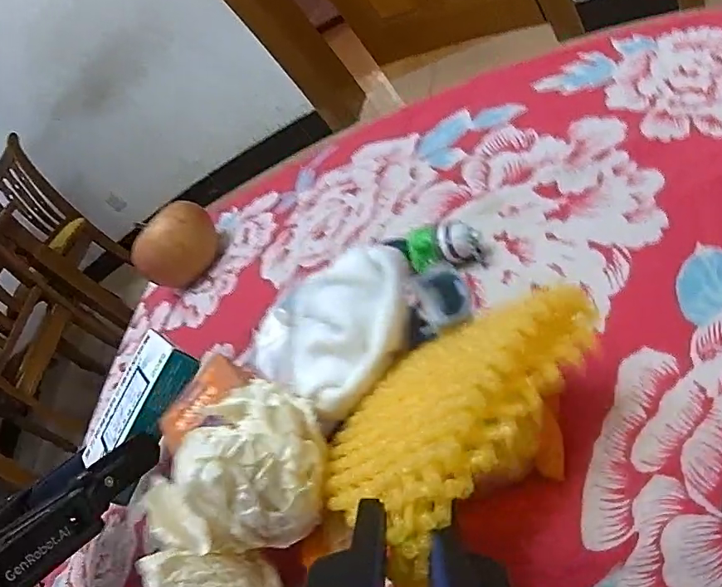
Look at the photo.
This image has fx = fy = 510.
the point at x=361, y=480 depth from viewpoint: 13.4 cm
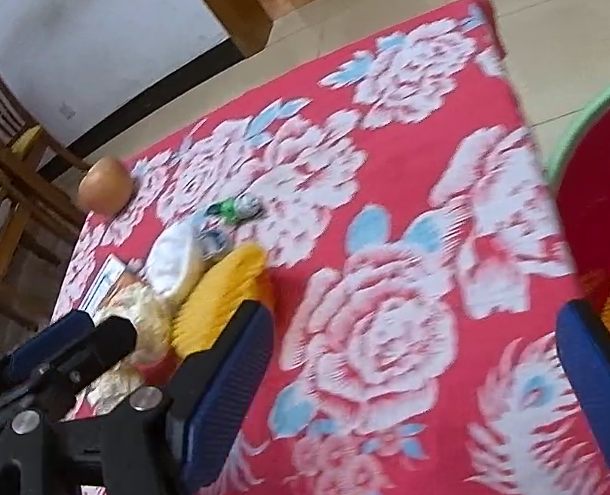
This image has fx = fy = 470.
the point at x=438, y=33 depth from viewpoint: 37.8 cm
